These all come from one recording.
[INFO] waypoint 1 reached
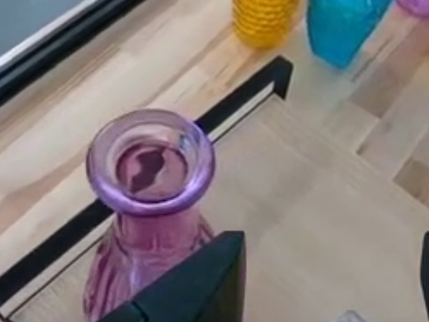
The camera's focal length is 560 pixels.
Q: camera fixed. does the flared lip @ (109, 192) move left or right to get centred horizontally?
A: right
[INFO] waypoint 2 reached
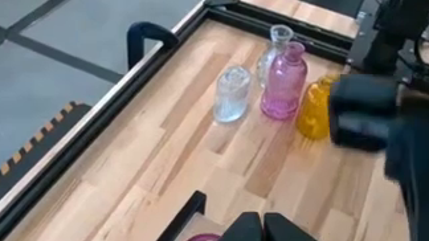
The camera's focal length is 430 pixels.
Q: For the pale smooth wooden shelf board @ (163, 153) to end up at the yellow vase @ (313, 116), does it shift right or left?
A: right
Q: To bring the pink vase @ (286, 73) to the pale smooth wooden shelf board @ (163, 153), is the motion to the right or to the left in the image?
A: left
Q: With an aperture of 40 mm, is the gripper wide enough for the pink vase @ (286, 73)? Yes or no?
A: no
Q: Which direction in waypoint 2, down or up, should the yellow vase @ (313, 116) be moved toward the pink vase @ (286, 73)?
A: up
